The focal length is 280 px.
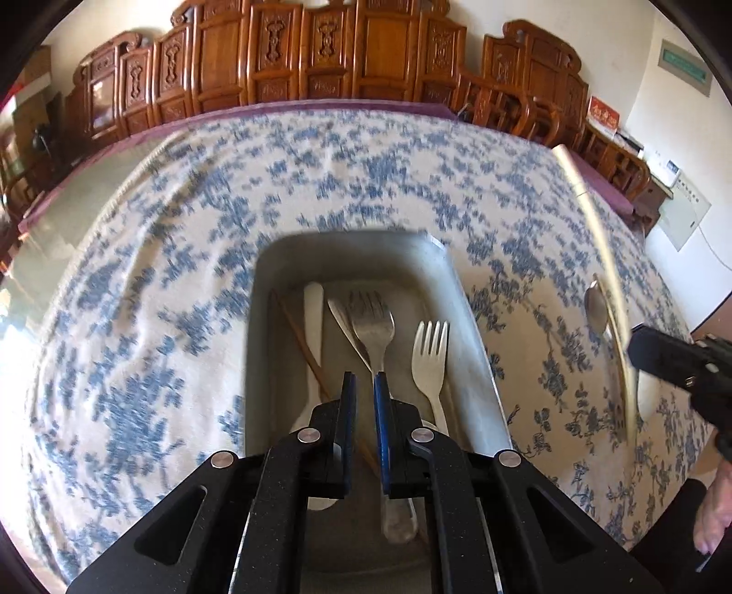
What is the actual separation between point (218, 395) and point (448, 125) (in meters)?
0.64

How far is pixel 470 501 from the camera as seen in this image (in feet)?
0.17

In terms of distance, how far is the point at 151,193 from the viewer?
0.29 m

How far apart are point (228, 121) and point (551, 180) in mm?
677

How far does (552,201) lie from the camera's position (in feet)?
1.19

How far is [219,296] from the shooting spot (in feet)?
0.67

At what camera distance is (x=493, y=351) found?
20.0cm

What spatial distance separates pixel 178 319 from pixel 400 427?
19.4 centimetres

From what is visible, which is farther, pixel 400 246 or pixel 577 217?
pixel 577 217

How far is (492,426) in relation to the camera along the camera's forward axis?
129mm

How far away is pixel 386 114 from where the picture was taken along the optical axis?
49.6 centimetres

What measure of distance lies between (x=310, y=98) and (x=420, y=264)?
3.776 feet

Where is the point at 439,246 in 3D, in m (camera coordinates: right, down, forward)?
(0.049, -0.043, 0.179)

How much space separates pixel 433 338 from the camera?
17.9 centimetres

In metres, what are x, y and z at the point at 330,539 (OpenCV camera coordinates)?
(-0.020, 0.129, 0.119)

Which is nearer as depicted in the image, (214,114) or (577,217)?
(577,217)

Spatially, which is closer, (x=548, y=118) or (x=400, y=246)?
(x=400, y=246)

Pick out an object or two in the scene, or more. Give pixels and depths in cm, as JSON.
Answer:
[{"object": "brown chopstick", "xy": [298, 334], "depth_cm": 18.4}, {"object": "tray", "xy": [458, 293], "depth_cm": 16.1}, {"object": "metal knife", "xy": [346, 329], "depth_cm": 19.5}, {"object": "metal fork", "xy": [373, 320], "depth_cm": 20.0}, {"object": "pale fork", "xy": [430, 357], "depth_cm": 17.9}]
